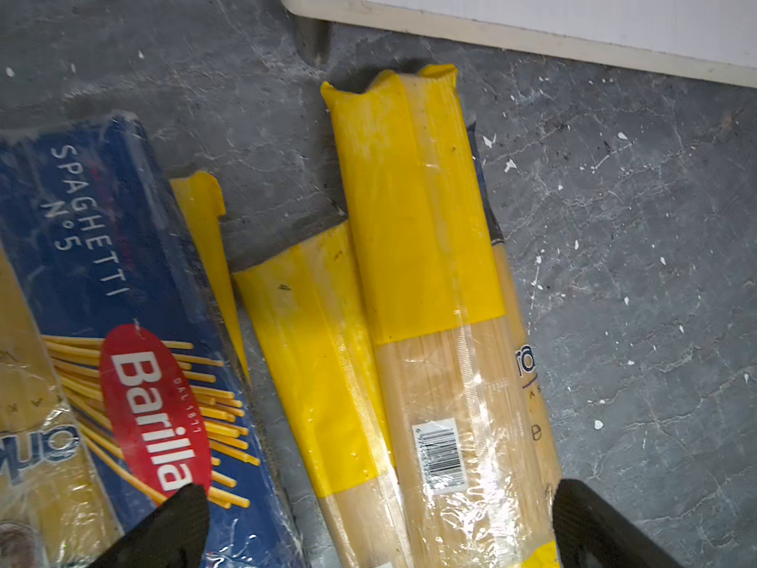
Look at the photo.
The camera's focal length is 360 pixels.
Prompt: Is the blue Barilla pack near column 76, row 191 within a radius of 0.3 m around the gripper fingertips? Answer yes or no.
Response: yes

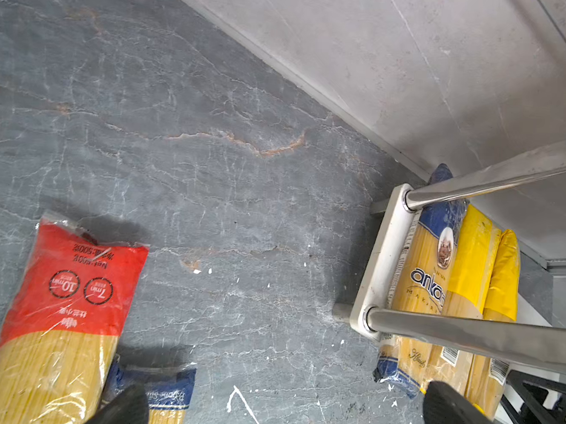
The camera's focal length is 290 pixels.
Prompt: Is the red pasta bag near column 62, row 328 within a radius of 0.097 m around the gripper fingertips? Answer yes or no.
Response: no

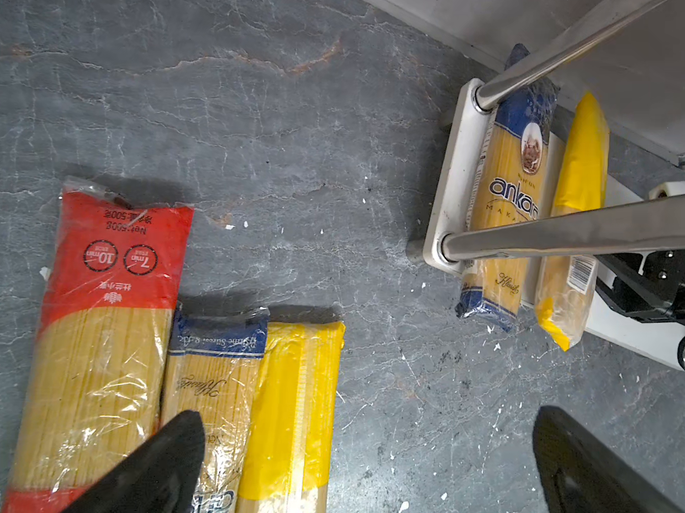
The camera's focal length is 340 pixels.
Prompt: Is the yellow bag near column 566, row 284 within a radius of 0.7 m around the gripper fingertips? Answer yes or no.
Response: yes

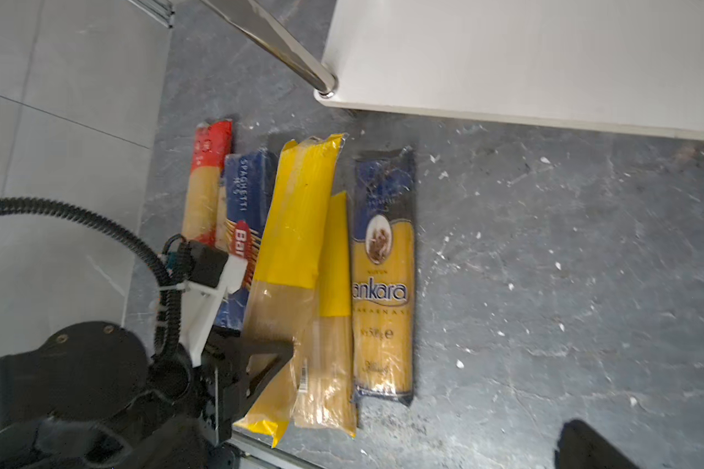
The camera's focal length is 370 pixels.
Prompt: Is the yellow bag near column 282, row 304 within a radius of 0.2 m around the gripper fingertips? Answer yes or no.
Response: no

